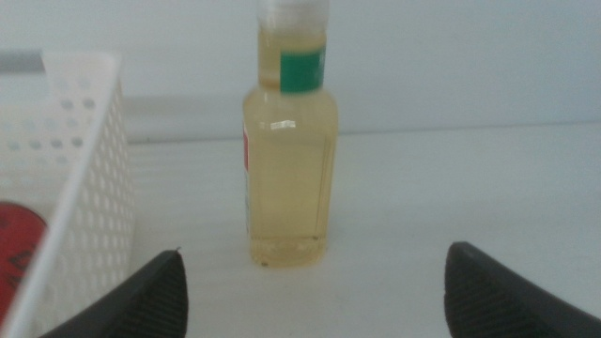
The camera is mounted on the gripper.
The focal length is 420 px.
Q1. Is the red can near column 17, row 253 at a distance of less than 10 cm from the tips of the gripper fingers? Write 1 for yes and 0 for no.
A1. 0

